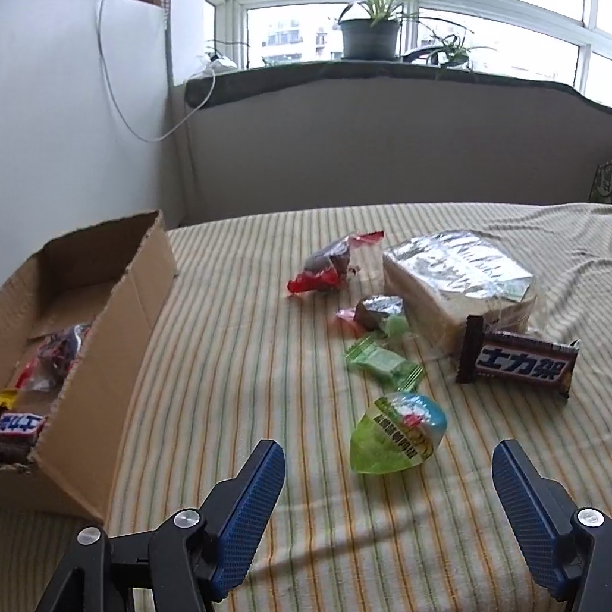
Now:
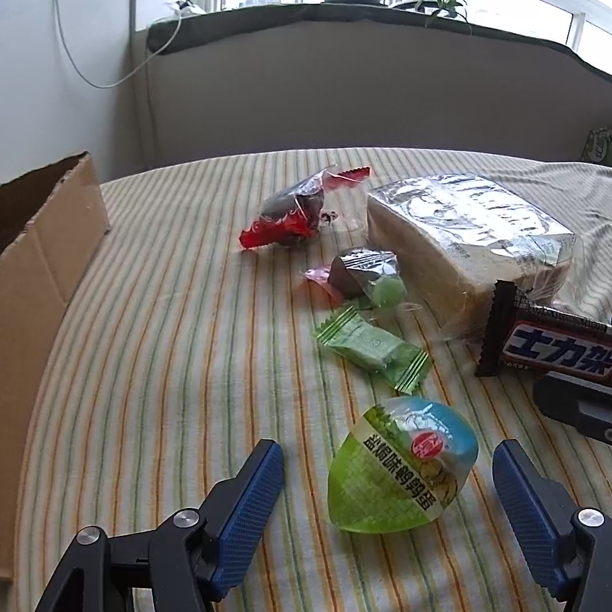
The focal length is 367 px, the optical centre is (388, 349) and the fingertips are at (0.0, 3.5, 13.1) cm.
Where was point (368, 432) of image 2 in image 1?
[376, 413]
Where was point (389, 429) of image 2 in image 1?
[390, 410]
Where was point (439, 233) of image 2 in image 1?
[431, 282]
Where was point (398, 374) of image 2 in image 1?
[400, 381]
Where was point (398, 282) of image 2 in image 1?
[402, 319]
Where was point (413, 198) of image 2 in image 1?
[415, 256]
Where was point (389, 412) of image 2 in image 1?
[391, 401]
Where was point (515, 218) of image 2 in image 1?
[489, 267]
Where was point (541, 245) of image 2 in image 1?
[507, 287]
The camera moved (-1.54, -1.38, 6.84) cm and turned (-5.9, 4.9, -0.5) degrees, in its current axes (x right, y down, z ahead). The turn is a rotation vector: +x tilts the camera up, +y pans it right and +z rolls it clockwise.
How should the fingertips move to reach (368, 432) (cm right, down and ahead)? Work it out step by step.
Match in image 1: (376, 413)
Lens distortion: small
With the camera's turn undone = (376, 413) rotated by (5.9, -4.9, 0.5) degrees = (344, 375)
Parallax in y = 375 - 432 = -57 px
Pixels from centre = 375 - 349 = 26 px
Depth = (focal length * move down - pixels from centre * move ahead) / parallax = (367 * (-1.38) - 26 * 6.84) / (-57) = (-506.46 - 177.84) / (-57) = -684.3 / (-57) = 12.0 cm
Right of the camera = (x - centre x) * depth / focal length = (368 - 388) * 12.0 / 367 = -0.7 cm
Down from the camera = (y - centre y) * depth / focal length = (432 - 349) * 12.0 / 367 = 2.7 cm
Offset = (right, down, depth) - fingertips = (-0.7, 2.7, 12.0) - (0.0, 3.5, 13.1) = (-0.7, -0.8, -1.1) cm
Between the fingers? yes
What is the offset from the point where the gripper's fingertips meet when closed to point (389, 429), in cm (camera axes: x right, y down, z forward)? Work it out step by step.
Match in image 1: (390, 410)
Lens distortion: small
With the camera's turn undone = (390, 410) rotated by (5.9, -4.9, 0.5) degrees = (358, 372)
Parallax in y = 372 - 429 = -57 px
Pixels from centre = 372 - 349 = 23 px
Depth = (focal length * move down - pixels from centre * move ahead) / parallax = (367 * (-1.38) - 23 * 6.84) / (-57) = (-506.46 - 157.32) / (-57) = -663.78 / (-57) = 11.6 cm
Right of the camera = (x - centre x) * depth / focal length = (389 - 388) * 11.6 / 367 = 0.0 cm
Down from the camera = (y - centre y) * depth / focal length = (429 - 349) * 11.6 / 367 = 2.5 cm
Offset = (right, down, depth) - fingertips = (0.0, 2.5, 11.6) - (0.0, 3.5, 13.1) = (0.0, -1.0, -1.5) cm
Between the fingers? maybe
